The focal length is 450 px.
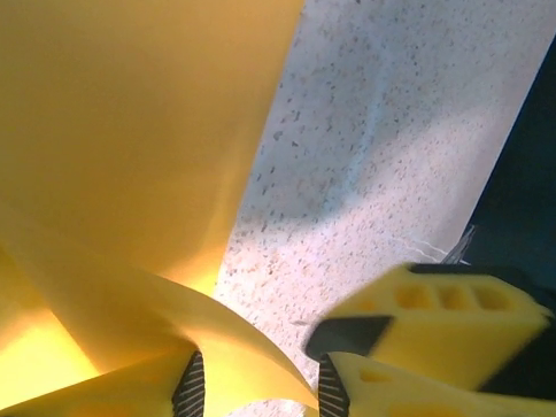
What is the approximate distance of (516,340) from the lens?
0.419 ft

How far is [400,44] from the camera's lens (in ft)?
0.590

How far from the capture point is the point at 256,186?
0.140 meters

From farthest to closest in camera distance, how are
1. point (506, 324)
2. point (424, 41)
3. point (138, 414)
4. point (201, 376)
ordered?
1. point (424, 41)
2. point (506, 324)
3. point (201, 376)
4. point (138, 414)

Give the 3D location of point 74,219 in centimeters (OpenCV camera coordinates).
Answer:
(-4.2, 0.2, 8.9)

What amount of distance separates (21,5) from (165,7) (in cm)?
2.8

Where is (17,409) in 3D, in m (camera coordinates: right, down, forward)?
(-0.039, 0.030, 0.064)

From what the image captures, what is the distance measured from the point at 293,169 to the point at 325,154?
0.021 meters

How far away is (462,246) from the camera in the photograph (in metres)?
0.657

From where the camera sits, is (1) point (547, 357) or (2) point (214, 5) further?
(1) point (547, 357)

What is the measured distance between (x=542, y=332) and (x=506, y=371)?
1.7 cm

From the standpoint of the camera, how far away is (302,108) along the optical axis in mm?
141

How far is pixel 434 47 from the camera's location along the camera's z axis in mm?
212

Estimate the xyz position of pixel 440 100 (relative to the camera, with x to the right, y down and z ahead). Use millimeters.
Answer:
(92, -61, 258)

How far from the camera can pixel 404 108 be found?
0.710 feet

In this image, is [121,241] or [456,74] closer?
[121,241]

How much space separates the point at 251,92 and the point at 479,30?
0.200m

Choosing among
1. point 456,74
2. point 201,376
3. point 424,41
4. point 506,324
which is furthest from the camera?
point 456,74

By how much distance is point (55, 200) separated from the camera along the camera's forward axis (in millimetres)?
83

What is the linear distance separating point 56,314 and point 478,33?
265mm

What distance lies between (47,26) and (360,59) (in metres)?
0.113

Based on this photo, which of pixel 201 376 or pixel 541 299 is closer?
pixel 201 376

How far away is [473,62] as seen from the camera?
0.280m
